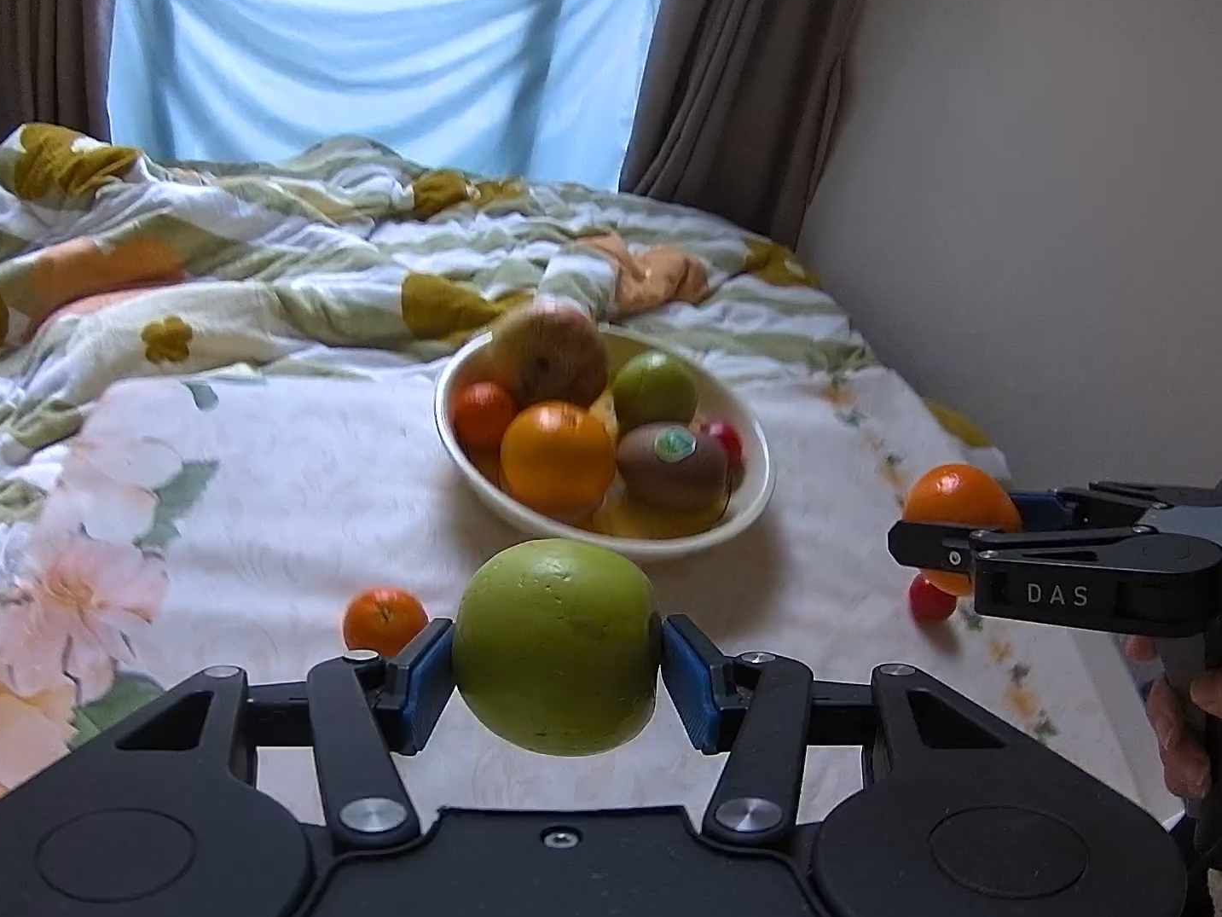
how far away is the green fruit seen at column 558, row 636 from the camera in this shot The green fruit seen at column 558, row 636 sits about 12.0 centimetres away.
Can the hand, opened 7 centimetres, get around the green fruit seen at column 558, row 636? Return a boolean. true
